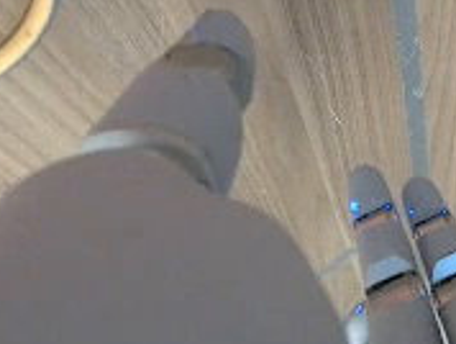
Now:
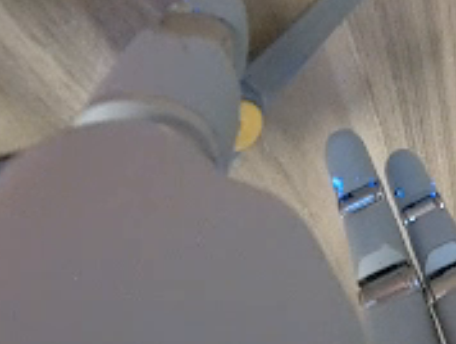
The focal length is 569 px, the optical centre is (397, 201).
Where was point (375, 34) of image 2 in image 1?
out of view
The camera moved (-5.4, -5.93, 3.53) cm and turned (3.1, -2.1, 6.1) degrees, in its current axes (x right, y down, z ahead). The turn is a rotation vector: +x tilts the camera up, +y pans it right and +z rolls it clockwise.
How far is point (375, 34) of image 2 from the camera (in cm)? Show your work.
In image 1: out of view, so can't triangulate
Depth by eye ≈ 21.6 cm
